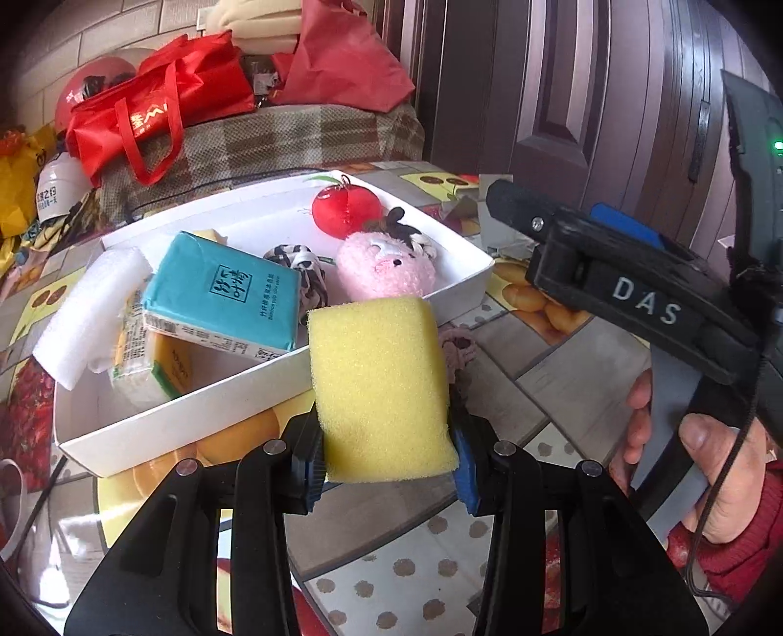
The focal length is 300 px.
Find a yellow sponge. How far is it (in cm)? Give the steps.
Pixel: (379, 387)
Endpoints: (315, 399), (447, 382)
Span in the image = √((447 - 315)² + (399 - 382)²) = 133 px
Physical span ≈ 4.1 cm
Depth = focal length · physical span / span in the image = 300 · 4.1 / 133 = 9.2 cm
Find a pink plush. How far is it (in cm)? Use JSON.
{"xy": [387, 269], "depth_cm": 18.5}
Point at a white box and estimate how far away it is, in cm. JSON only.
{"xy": [196, 416], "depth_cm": 11.4}
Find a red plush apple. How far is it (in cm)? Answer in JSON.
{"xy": [345, 208], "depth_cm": 25.4}
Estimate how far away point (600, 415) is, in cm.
15.7
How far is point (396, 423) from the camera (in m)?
0.085
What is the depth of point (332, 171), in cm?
33.3
